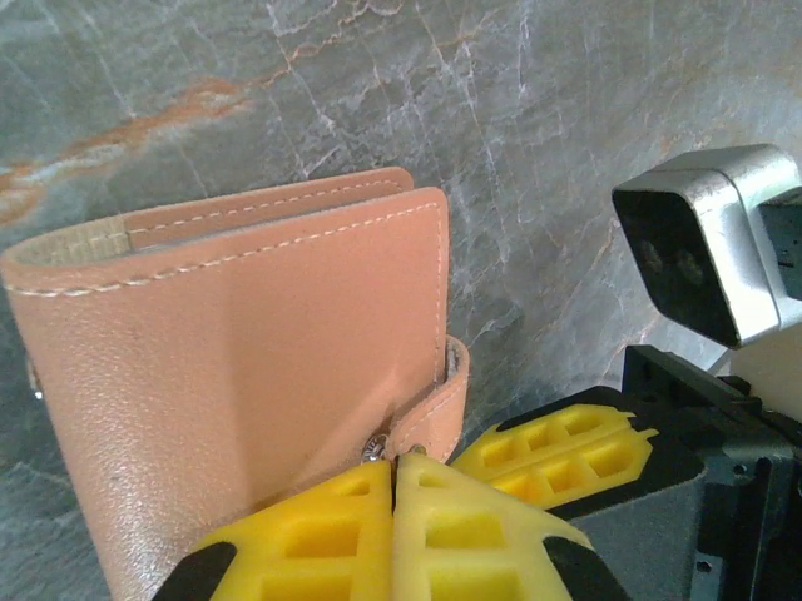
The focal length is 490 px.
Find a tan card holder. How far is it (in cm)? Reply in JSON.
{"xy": [223, 344], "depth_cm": 7.2}
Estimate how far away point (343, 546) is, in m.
0.07
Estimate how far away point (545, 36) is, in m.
0.13
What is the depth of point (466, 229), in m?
0.13
